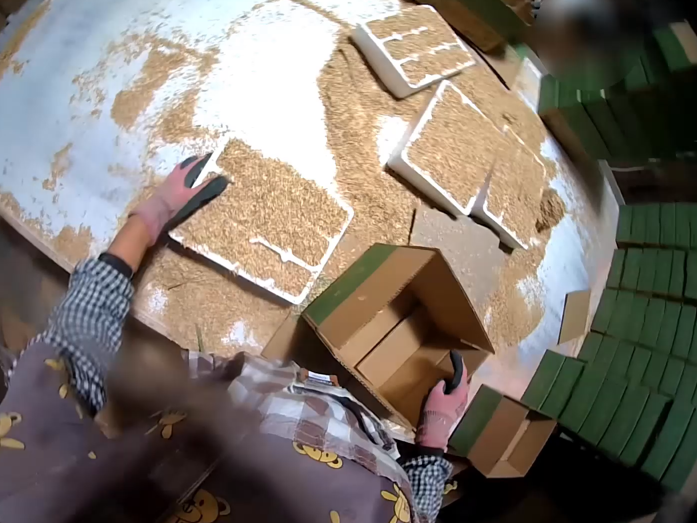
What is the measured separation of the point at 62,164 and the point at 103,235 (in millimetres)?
186

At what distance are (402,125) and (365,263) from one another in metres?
0.314

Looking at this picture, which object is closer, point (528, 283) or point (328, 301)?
point (328, 301)

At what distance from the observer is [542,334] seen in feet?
2.624

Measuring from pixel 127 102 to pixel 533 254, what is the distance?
1022 millimetres

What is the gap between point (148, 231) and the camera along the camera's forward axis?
0.325m

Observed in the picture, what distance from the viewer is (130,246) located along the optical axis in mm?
309

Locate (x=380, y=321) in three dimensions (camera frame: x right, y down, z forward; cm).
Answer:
(6.3, 11.4, 58.2)

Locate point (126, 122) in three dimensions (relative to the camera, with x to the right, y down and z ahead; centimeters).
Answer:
(-39.7, -26.9, 41.7)

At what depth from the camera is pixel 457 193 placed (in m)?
0.565

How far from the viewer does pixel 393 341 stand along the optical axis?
58.8 cm

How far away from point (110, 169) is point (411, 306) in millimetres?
633

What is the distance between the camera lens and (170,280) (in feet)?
1.512

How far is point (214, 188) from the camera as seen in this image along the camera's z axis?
0.390m

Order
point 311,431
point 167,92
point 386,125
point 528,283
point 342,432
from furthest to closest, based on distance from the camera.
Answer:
point 528,283 > point 386,125 > point 167,92 > point 342,432 > point 311,431

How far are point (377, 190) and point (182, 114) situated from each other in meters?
0.390

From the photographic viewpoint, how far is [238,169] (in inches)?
16.25

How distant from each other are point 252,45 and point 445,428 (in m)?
0.768

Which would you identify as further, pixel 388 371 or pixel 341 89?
pixel 388 371

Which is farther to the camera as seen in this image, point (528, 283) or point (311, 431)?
point (528, 283)

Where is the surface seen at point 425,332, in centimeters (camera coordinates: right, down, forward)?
(16.1, 14.4, 60.8)

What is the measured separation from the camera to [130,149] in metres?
0.426

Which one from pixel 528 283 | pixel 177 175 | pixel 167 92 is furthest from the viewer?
pixel 528 283
